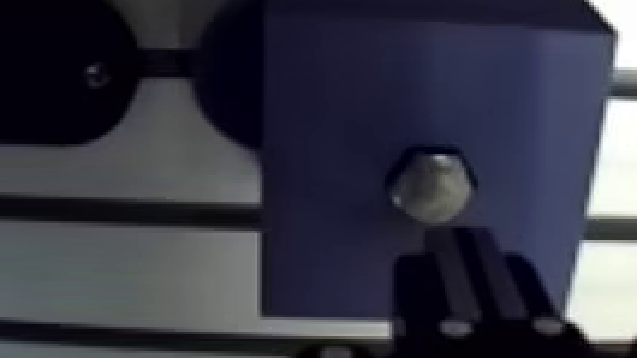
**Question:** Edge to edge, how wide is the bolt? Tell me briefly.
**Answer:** Looks like 1.8 cm.

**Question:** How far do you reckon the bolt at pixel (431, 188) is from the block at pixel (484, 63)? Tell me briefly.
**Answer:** Roughly 3.0 cm in a straight line.

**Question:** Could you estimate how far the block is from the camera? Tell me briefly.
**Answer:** 18.9 cm from the camera.

